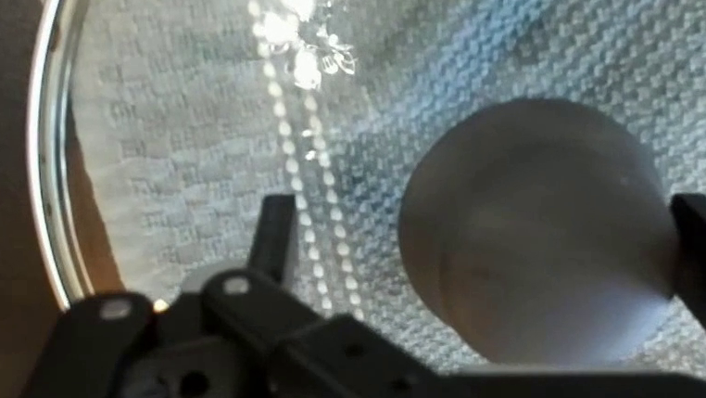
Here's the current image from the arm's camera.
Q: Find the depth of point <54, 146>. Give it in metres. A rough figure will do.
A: 0.19 m
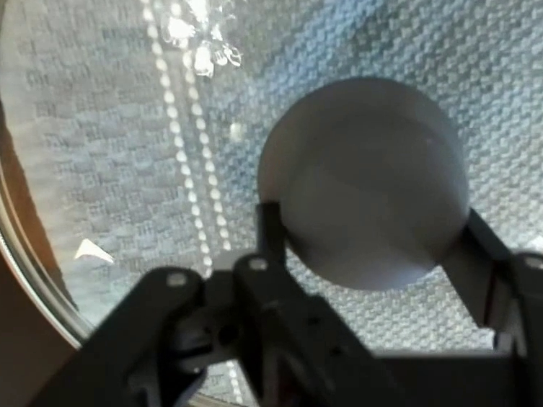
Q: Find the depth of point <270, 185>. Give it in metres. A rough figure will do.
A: 0.16 m
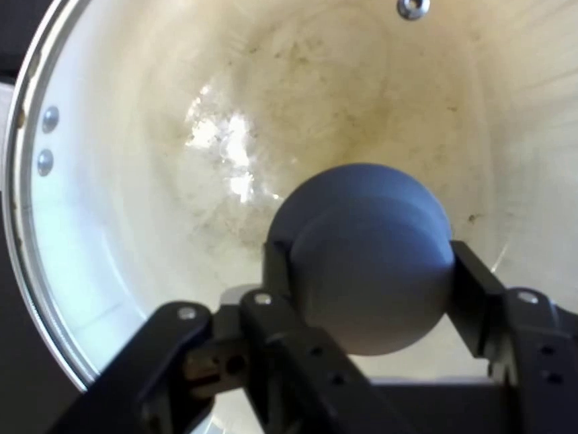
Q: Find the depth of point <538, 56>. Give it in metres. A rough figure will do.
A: 0.19 m
